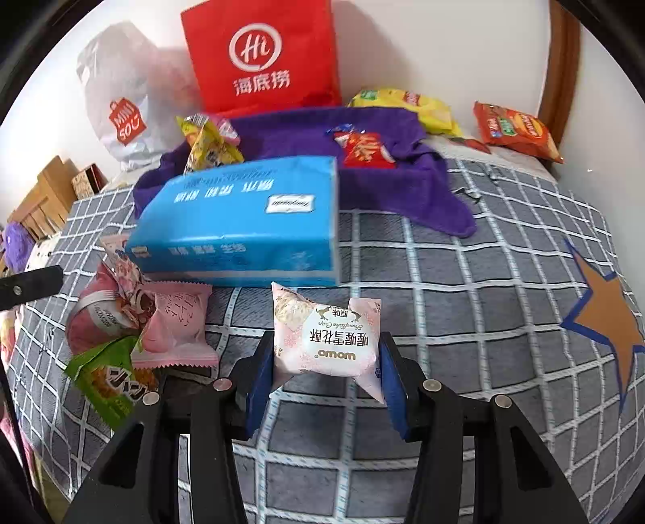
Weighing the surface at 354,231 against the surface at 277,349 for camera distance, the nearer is the surface at 277,349.
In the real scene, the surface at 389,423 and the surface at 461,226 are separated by 16 cm, point to point.
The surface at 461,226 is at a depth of 19 cm.
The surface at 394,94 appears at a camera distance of 32 cm.
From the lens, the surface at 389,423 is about 11 cm away.
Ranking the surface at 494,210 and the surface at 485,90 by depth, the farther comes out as the surface at 485,90.
